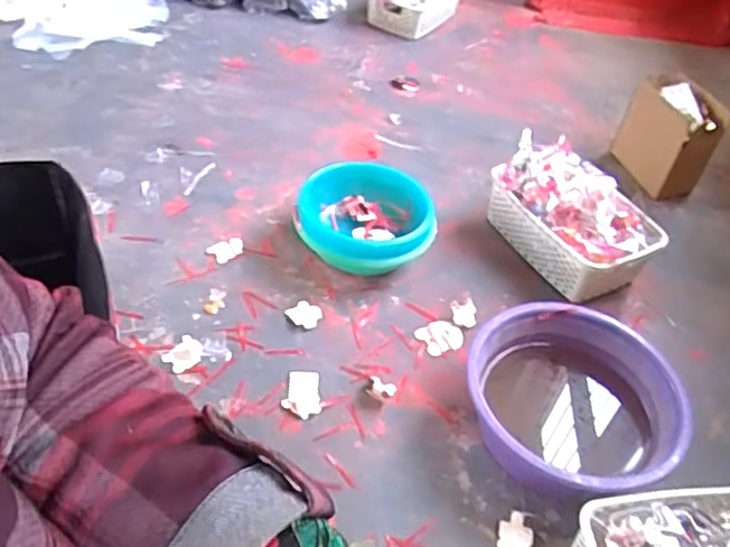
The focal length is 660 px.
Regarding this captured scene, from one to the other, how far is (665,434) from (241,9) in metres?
1.517

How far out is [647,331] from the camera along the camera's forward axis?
3.678 ft

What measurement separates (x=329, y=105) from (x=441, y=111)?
10.32 inches

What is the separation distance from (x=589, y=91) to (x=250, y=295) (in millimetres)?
1131

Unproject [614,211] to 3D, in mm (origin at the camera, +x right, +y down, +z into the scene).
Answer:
(422, -105, 1122)

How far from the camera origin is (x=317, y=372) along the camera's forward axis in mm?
986

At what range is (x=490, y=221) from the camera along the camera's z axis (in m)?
1.245

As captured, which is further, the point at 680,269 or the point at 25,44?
the point at 25,44

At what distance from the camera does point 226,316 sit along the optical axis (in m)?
1.044

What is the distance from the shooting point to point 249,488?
250 millimetres

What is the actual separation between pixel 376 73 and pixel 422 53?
18.6 cm

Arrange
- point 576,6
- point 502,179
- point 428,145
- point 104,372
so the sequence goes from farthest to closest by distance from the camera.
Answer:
point 576,6 → point 428,145 → point 502,179 → point 104,372

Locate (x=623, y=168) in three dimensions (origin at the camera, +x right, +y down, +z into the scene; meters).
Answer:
(0.583, -0.236, 1.496)

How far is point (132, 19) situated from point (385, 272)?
1215 mm

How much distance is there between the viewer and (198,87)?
5.051 feet

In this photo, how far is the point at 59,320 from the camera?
304 mm

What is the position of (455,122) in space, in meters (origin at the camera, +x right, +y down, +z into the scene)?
(0.207, -0.347, 1.526)

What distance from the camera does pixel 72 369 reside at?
0.285 m

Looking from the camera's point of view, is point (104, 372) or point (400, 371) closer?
point (104, 372)

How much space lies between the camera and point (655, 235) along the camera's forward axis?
111.7 cm

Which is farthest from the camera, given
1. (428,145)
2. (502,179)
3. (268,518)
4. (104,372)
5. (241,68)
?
(241,68)

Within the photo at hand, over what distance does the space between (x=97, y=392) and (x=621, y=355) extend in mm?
846

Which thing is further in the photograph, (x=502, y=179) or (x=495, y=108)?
(x=495, y=108)
